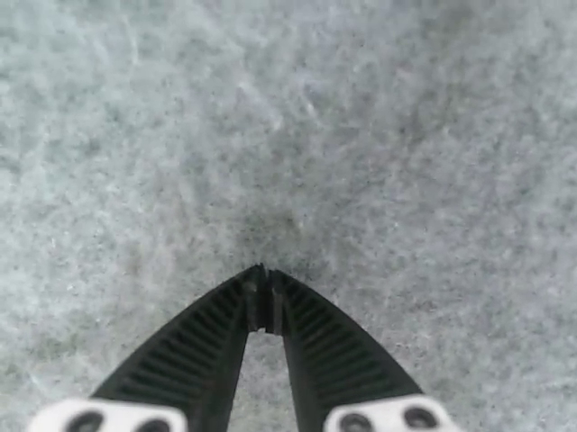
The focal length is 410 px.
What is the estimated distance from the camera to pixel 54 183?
0.119 m

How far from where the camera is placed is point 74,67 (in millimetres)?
111

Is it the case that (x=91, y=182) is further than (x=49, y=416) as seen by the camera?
Yes

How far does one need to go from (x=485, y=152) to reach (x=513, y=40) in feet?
0.100

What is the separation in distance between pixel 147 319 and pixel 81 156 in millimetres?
53

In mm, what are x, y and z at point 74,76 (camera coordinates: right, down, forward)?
(-61, -38, 112)

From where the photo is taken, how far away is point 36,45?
10.9cm

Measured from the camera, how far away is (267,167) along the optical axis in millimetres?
118

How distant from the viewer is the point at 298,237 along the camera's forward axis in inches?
4.83

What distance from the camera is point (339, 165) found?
0.386ft

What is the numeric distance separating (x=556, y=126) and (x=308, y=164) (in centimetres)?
7.1

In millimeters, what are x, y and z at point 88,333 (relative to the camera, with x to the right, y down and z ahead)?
(-66, 37, 129)

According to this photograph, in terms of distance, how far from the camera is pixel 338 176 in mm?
118

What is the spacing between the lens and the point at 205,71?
0.111 meters

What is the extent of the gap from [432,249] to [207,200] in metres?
0.069

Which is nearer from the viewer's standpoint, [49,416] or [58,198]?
[49,416]

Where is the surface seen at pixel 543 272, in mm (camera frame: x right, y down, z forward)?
(76, 17, 127)

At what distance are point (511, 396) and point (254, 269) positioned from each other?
9.8 centimetres

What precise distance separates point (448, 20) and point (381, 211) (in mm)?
55

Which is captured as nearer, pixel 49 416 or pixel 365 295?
pixel 49 416

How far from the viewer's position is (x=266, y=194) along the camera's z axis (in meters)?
0.119
